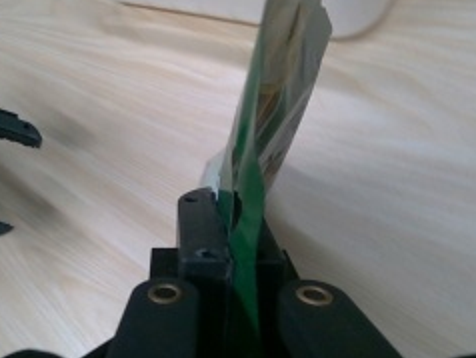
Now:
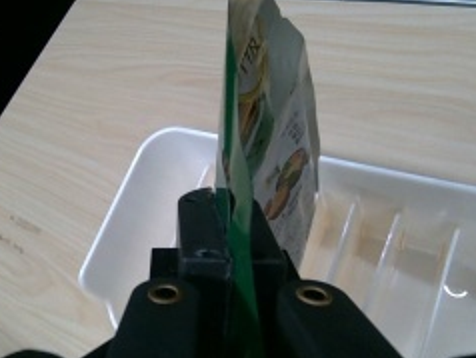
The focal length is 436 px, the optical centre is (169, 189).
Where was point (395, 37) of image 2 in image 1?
out of view
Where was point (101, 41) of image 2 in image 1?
out of view
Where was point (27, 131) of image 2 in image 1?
out of view
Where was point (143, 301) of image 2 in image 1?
on the gripper
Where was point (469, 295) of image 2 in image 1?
out of view
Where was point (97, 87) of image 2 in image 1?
out of view
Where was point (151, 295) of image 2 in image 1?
on the gripper
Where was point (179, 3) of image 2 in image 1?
out of view
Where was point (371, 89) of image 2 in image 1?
out of view
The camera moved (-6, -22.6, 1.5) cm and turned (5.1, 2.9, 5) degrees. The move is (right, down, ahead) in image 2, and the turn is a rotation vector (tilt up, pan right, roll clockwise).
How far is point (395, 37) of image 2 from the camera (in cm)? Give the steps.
In image 1: out of view, so can't triangulate
Depth ~ 35.9 cm
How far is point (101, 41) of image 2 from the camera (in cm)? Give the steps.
In image 1: out of view, so can't triangulate
Depth ~ 52.6 cm
